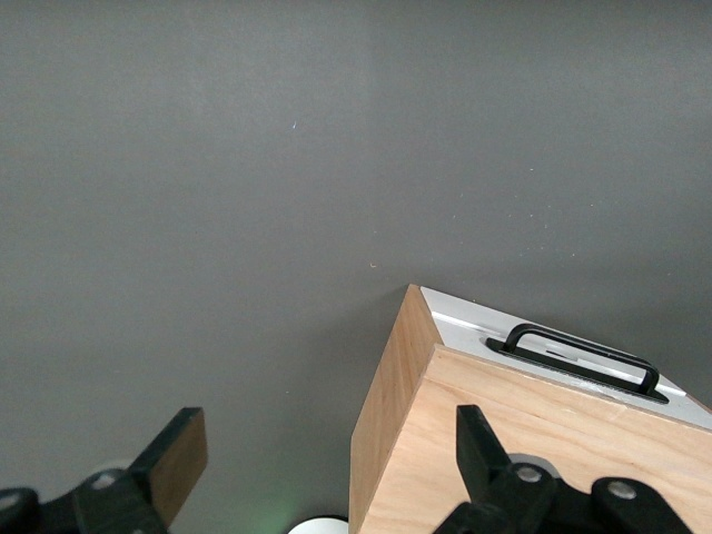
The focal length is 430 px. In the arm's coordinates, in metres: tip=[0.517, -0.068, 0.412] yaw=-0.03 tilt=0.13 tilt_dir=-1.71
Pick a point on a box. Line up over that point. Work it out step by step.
Box: at (534, 445)
Spot straight below the gripper: (355, 249)
Offset right in the image ≈ 0.169 m
Offset up in the image ≈ -0.155 m
Image right, in the arm's axes = (cos(yaw), sin(yaw)) = (cos(-0.03), sin(-0.03)) = (1.000, -0.030)
Image up, in the arm's axes = (-sin(yaw), cos(yaw)) = (0.030, 1.000)
Move = offset right × image right + offset up × image up = 0.169 × (1.000, -0.030) + (-0.155) × (0.030, 1.000) = (0.164, -0.160) m
Goal = tip + move = (0.517, -0.068) + (0.164, -0.160) = (0.681, -0.228) m
Length of the move = √(0.164² + (-0.160)²) = 0.229 m
Lined up to begin with (within 0.02 m)? 0.229 ≥ 0.02, so no
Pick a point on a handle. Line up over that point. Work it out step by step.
Handle: at (597, 349)
Spot straight below the gripper: (355, 249)
Offset right in the image ≈ 0.245 m
Offset up in the image ≈ -0.080 m
Image right, in the arm's axes = (cos(yaw), sin(yaw)) = (cos(-0.03), sin(-0.03)) = (1.000, -0.030)
Image up, in the arm's axes = (-sin(yaw), cos(yaw)) = (0.030, 1.000)
Move = offset right × image right + offset up × image up = 0.245 × (1.000, -0.030) + (-0.080) × (0.030, 1.000) = (0.243, -0.087) m
Goal = tip + move = (0.517, -0.068) + (0.243, -0.087) = (0.760, -0.155) m
Length of the move = √(0.243² + (-0.087)²) = 0.258 m
Lined up to begin with (within 0.02 m)? 0.258 ≥ 0.02, so no
